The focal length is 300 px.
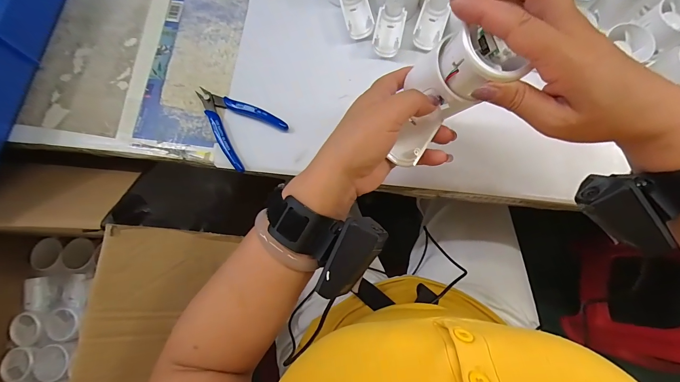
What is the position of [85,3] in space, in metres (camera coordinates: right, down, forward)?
(-0.351, -0.259, 0.413)

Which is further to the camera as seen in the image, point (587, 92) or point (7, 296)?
point (7, 296)

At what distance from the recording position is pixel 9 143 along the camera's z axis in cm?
38.6

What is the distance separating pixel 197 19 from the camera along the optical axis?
1.344 feet

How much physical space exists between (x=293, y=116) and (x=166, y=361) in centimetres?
27.7

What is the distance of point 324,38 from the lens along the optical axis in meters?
0.397

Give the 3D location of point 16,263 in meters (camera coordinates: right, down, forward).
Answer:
(-0.623, 0.140, 0.576)

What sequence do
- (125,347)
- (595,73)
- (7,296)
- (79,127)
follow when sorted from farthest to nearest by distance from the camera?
(7,296) → (79,127) → (125,347) → (595,73)

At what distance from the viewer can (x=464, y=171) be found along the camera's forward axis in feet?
1.172

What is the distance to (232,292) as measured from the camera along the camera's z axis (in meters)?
0.239

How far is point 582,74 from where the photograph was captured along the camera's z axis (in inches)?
6.90

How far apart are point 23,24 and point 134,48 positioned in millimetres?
151

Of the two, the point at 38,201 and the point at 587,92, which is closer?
the point at 587,92

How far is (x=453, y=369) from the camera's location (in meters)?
0.185

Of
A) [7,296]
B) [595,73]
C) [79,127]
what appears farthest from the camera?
[7,296]

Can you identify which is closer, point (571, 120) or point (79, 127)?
point (571, 120)

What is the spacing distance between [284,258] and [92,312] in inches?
9.09

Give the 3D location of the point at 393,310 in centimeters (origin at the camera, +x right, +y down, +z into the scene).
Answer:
(5.7, 12.7, 31.9)

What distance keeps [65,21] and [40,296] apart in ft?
1.563

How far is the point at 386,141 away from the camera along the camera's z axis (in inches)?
8.76

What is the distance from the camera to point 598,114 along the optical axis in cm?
18.6

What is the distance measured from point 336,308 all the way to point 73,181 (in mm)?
414

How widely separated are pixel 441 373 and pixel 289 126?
0.290 m
